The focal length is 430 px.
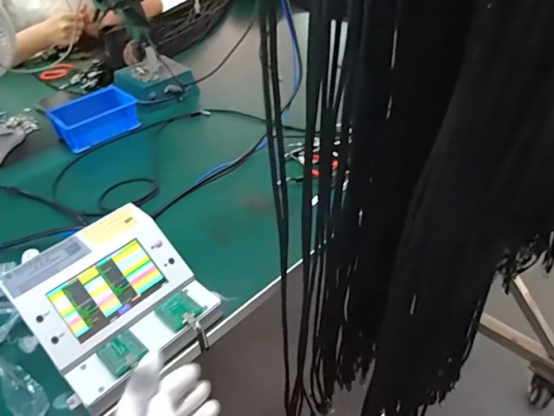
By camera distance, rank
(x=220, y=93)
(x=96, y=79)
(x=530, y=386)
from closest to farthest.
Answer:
(x=220, y=93) → (x=96, y=79) → (x=530, y=386)

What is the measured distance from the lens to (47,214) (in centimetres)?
62.0

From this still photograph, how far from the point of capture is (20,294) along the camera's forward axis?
1.344ft

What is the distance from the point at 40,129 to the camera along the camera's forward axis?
82.5cm

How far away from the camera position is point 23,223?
1.979ft

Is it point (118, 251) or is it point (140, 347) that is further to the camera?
point (118, 251)

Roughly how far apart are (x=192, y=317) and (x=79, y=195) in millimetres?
339

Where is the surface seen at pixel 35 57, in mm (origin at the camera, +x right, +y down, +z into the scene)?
(-613, -379, 1070)

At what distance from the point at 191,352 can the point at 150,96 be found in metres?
0.61

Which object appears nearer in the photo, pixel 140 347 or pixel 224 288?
pixel 140 347

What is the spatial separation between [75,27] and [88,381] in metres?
0.91

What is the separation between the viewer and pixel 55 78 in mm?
974

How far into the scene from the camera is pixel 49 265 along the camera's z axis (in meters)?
0.44

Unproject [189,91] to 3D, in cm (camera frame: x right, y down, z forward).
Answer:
(-18.5, -24.0, 90.3)

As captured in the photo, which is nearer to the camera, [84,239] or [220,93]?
[84,239]

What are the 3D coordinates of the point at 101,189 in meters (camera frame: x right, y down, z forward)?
(-0.285, -0.029, 0.680)

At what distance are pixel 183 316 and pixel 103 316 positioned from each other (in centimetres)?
8.4

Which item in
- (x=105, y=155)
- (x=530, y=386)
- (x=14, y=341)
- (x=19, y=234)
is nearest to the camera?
(x=14, y=341)

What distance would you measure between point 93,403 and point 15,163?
0.52 meters

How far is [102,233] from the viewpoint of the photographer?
1.557 ft

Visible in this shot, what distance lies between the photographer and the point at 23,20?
3.579 ft

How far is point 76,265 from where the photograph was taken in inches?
17.49

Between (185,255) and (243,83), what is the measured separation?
403 millimetres
